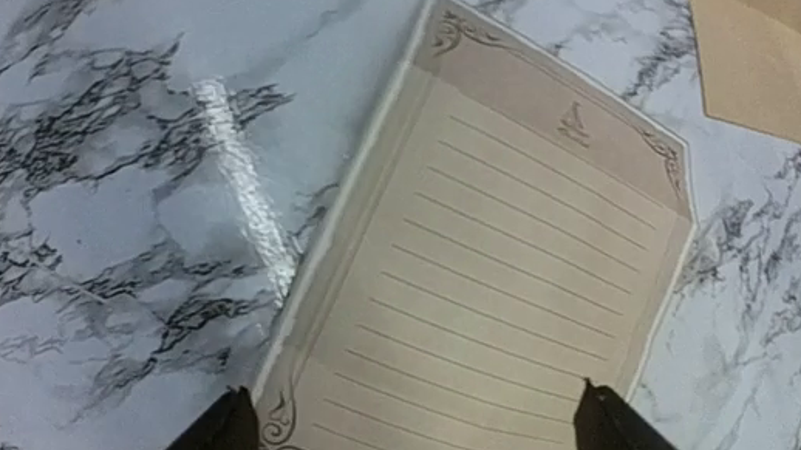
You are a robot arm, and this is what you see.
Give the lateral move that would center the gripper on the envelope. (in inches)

11.3in right

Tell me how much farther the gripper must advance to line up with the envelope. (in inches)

roughly 12.3in

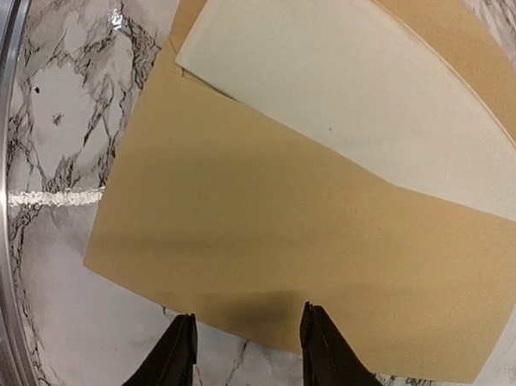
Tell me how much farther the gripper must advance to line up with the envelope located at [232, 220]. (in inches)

roughly 1.3in

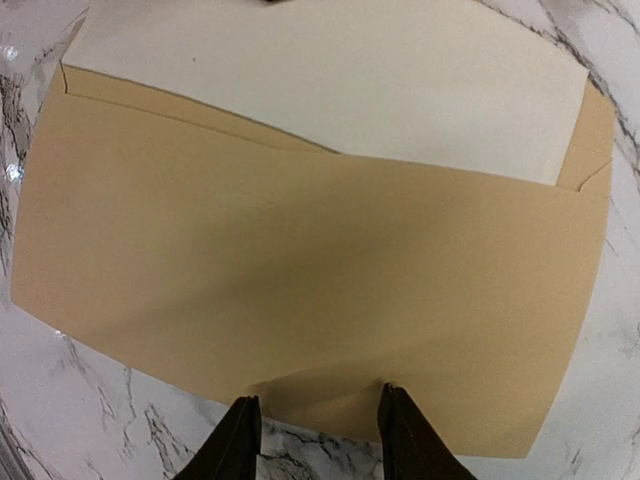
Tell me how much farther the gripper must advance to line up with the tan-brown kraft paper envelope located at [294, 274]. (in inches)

roughly 0.9in

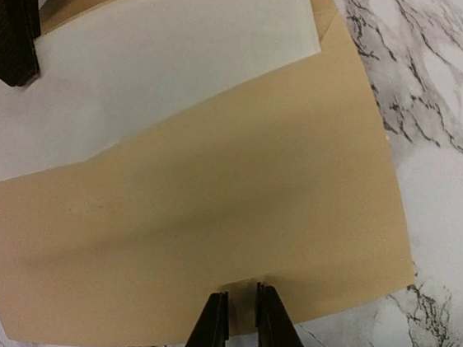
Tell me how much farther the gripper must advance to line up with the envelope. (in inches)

roughly 0.8in

